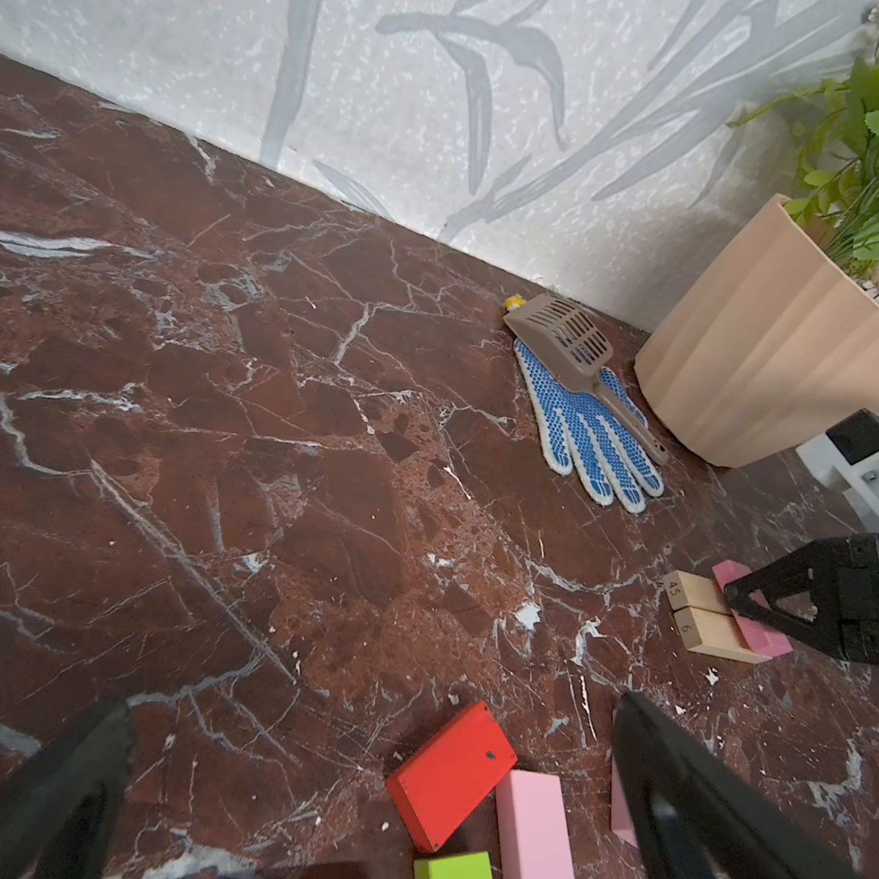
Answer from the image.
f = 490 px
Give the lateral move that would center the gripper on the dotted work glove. right 0.191 metres
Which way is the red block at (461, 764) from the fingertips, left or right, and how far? right 0.042 metres
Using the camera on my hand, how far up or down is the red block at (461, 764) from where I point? down 0.139 metres
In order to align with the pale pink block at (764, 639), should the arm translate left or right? right
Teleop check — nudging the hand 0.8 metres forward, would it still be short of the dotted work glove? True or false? false
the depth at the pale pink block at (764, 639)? 0.348 metres
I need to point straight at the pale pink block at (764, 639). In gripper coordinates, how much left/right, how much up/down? right 0.279 metres, down 0.187 metres
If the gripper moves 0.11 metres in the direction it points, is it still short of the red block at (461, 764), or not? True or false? false
